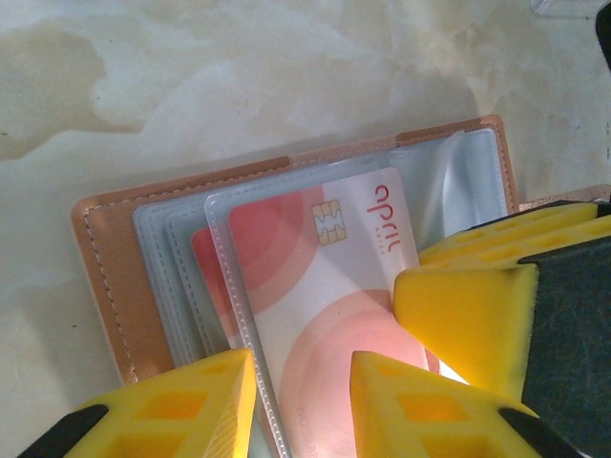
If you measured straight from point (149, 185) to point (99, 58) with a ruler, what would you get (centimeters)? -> I'd say 3.2 centimeters.
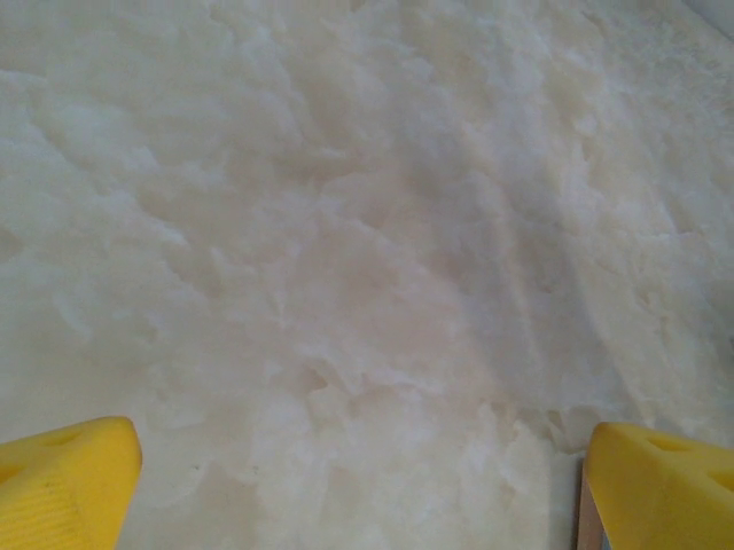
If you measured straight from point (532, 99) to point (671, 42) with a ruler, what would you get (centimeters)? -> I'd say 21.0 centimeters.
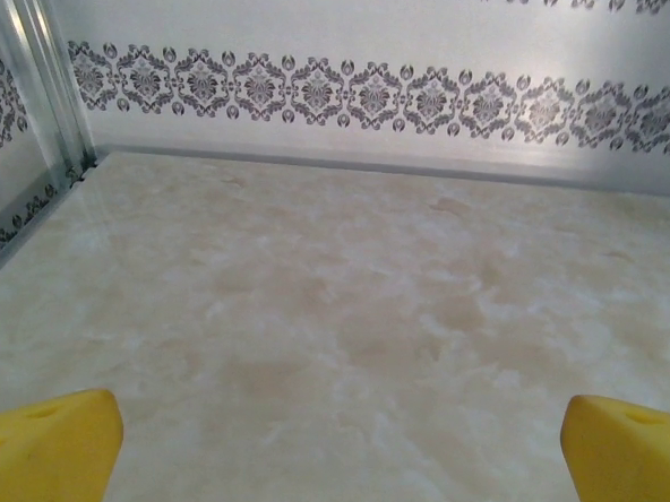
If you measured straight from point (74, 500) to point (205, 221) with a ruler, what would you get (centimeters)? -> I'd say 33.8 centimeters.
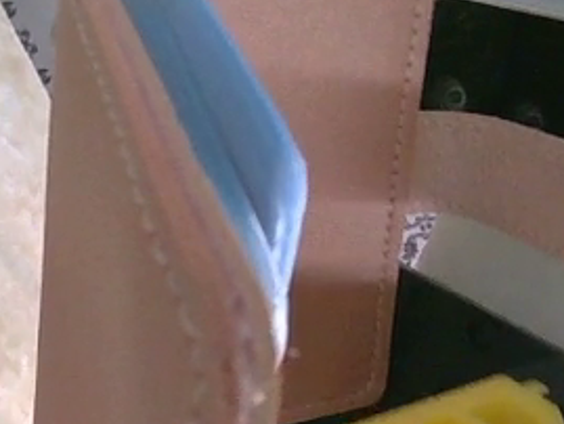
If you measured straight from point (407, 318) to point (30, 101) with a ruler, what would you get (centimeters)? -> I'd say 45.2 centimeters.
